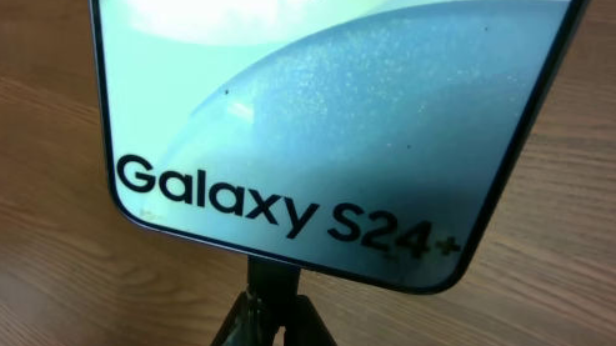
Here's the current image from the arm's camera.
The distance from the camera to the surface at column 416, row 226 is 0.077 m.
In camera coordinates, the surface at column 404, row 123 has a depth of 0.068 m.
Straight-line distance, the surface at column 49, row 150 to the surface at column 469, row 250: 0.603 m.
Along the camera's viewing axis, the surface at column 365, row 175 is 0.073 m out.
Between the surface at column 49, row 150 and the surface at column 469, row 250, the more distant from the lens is the surface at column 49, row 150.
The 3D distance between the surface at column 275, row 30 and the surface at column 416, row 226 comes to 0.043 m.
